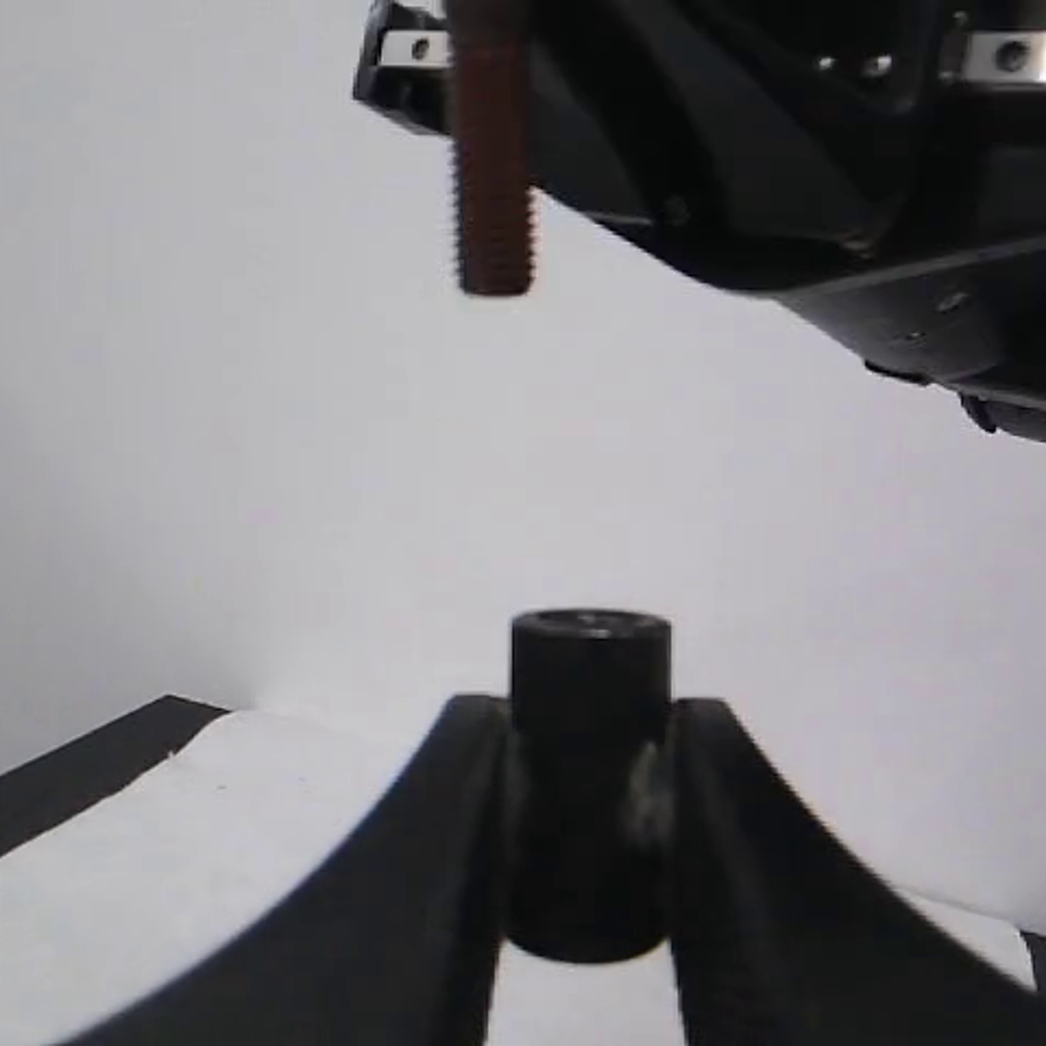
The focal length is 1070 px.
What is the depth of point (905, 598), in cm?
70.1
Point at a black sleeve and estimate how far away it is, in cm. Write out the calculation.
Pixel: (591, 661)
Edges: (590, 609), (590, 962)
Size in pixels = 962 - 609 = 353 px
True size ≈ 3.3 cm
Distance = focal length × true size / size in pixels = 1070 × 3.3 / 353 = 10.0 cm
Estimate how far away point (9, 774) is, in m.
0.727
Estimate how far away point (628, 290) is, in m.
0.695
